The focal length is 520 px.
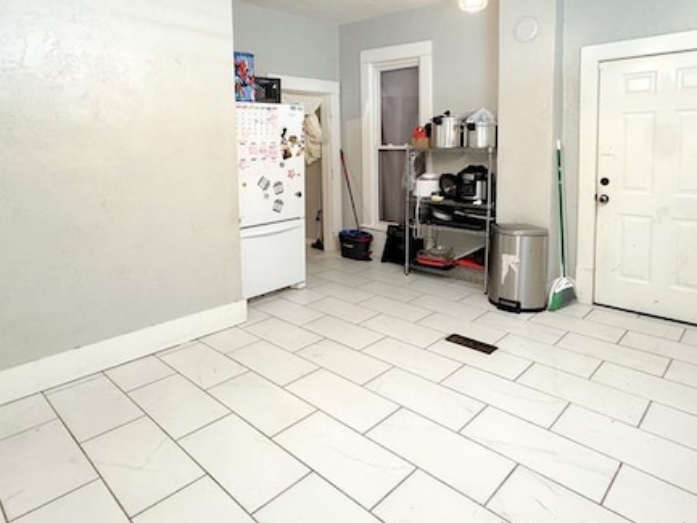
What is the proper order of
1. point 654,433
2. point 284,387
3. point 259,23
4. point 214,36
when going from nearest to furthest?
1. point 654,433
2. point 284,387
3. point 214,36
4. point 259,23

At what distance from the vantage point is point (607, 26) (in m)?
3.74

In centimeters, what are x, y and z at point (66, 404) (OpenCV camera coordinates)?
(-145, 74, 272)

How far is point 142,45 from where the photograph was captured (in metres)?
3.14

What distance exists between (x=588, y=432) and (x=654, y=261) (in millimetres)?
2000

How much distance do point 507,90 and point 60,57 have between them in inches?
123

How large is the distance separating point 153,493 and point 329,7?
15.1 ft

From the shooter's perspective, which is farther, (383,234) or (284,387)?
(383,234)

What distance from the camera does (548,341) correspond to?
3384 mm

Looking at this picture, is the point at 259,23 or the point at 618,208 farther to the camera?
the point at 259,23

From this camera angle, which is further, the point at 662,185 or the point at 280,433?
the point at 662,185

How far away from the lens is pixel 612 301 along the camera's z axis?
13.1 ft

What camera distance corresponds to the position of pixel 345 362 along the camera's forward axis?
3.14 metres

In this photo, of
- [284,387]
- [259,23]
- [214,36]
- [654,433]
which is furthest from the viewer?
[259,23]

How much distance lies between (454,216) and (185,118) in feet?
8.36

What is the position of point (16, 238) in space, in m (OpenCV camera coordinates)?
(-1.72, -0.11, 2.77)

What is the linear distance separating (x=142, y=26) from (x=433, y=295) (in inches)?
116

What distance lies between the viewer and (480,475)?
2029mm

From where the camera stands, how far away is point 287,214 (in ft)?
14.8

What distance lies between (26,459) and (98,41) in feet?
7.15

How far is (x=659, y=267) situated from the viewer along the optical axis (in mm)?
3727

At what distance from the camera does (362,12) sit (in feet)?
17.3

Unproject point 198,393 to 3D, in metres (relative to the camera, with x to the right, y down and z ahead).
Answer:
(-0.80, 0.71, 2.80)
